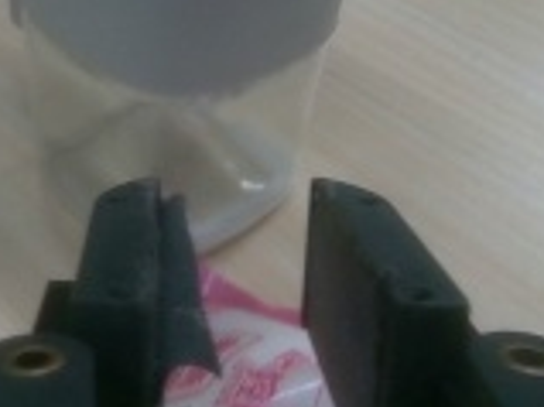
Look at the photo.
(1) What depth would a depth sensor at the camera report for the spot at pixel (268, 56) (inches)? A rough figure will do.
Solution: approximately 7 inches
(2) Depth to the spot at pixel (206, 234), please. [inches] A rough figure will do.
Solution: approximately 9 inches
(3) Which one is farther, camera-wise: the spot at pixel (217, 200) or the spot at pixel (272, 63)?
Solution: the spot at pixel (217, 200)
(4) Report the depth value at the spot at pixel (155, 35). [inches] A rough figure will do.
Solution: approximately 6 inches
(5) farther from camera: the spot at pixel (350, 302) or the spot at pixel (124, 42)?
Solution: the spot at pixel (124, 42)
